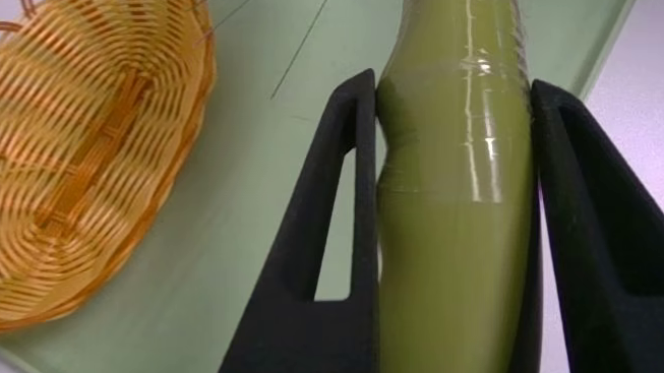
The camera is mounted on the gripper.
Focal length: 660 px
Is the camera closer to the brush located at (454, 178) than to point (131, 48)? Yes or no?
Yes
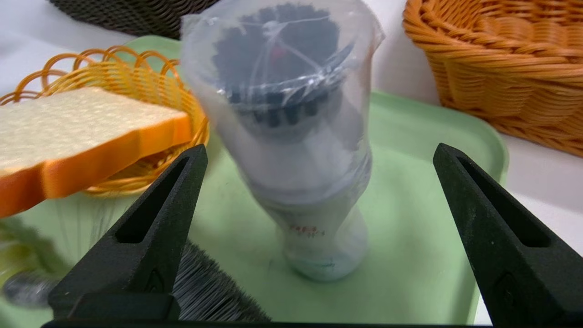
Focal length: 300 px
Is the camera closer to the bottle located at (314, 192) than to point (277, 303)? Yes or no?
Yes
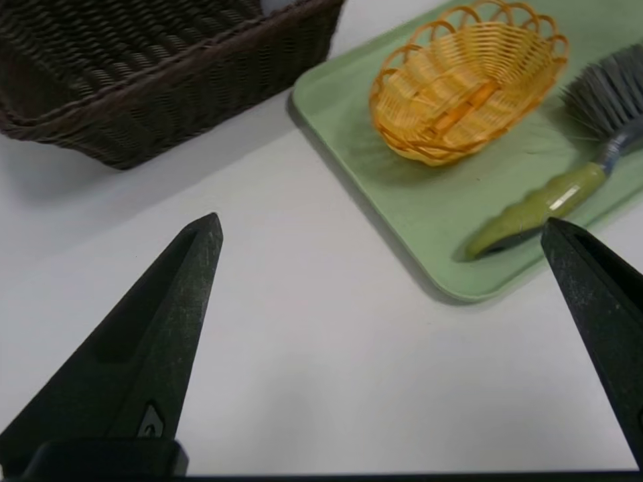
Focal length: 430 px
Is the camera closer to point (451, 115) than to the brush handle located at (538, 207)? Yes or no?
No
